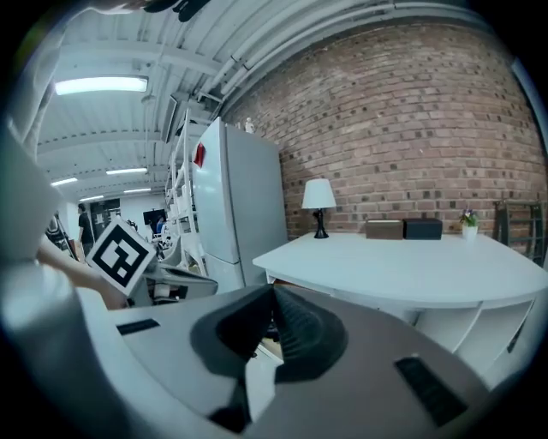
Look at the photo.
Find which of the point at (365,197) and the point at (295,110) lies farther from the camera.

the point at (295,110)

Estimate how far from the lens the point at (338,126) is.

74.1 cm

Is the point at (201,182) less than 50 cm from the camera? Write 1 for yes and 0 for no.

0

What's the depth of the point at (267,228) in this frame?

90.9 cm

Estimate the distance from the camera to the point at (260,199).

85.9 cm

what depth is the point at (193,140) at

115.3 cm

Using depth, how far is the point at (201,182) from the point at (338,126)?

103.2 cm

